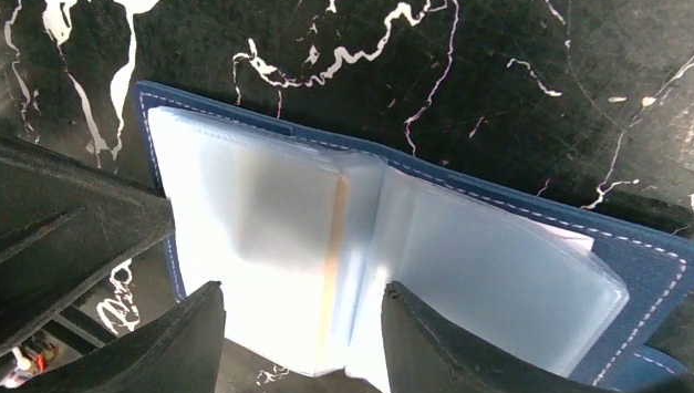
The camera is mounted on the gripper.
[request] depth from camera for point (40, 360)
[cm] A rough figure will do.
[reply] Maybe 32 centimeters.
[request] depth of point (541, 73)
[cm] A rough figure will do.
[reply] Estimated at 11 centimeters.
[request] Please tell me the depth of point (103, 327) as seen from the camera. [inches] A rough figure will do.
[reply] Maybe 10 inches.
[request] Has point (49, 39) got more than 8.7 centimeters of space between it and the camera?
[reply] Yes
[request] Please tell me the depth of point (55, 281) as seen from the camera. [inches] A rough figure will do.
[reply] That's 6 inches.
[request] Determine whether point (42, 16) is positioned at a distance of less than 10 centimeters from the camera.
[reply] No
